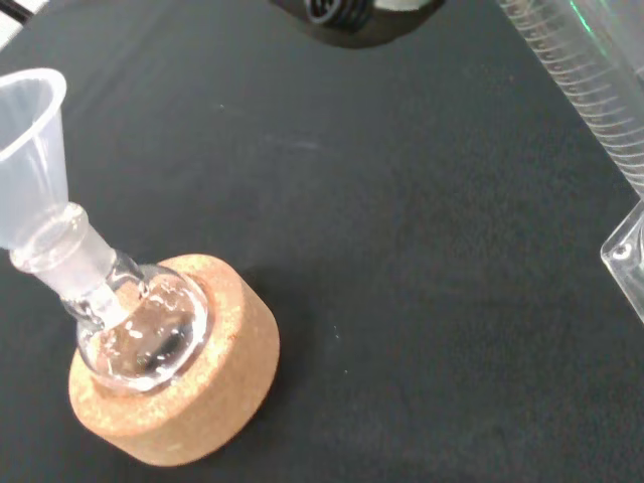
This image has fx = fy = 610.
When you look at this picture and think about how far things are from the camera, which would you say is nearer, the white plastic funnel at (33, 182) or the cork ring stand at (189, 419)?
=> The white plastic funnel
